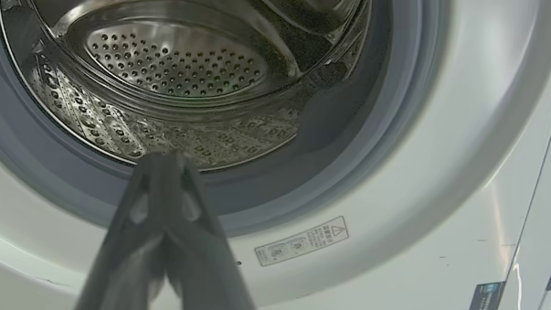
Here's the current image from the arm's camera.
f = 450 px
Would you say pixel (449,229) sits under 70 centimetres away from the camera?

yes

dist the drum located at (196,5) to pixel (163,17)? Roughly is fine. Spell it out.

five centimetres

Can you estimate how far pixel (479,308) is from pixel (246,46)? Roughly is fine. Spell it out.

forty-seven centimetres

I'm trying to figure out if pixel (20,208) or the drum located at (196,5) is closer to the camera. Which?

pixel (20,208)

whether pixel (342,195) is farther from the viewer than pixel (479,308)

no

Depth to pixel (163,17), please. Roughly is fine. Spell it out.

sixty-seven centimetres

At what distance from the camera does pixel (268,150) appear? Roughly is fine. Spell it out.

forty-four centimetres

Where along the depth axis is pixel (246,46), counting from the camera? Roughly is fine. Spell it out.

seventy-two centimetres

